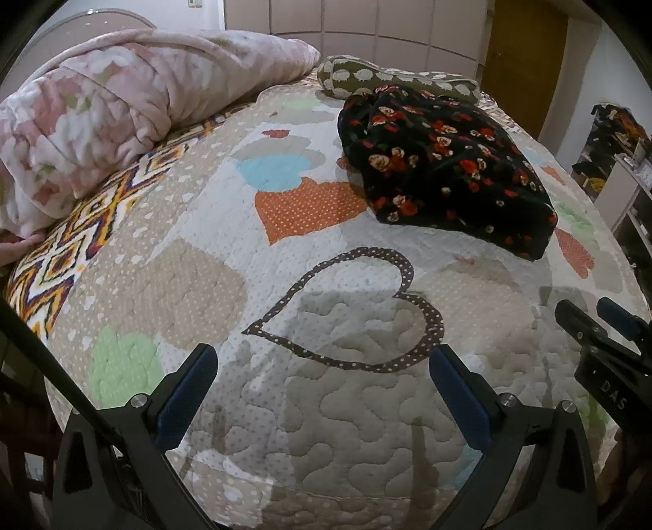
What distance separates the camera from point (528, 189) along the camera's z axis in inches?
6.82

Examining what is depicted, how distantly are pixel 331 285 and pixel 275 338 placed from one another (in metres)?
0.056

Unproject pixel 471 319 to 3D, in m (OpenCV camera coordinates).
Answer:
(0.109, 0.034, 0.160)

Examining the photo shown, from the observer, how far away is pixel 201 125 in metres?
0.426

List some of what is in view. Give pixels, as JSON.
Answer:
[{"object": "pink floral duvet", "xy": [122, 101]}]

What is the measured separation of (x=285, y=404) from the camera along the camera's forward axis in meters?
0.125

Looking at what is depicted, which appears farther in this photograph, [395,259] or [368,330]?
[395,259]

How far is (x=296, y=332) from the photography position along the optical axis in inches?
6.15

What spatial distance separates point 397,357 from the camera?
0.147m

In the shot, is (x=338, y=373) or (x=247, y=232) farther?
(x=247, y=232)

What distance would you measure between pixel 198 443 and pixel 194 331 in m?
0.075

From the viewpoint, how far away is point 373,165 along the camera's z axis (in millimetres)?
183

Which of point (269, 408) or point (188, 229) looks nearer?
point (269, 408)

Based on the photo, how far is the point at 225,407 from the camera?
0.120 metres

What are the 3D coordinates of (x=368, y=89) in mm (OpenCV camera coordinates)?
(100, -416, 451)

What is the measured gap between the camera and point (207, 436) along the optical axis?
0.108 m

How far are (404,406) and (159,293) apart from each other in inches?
7.60
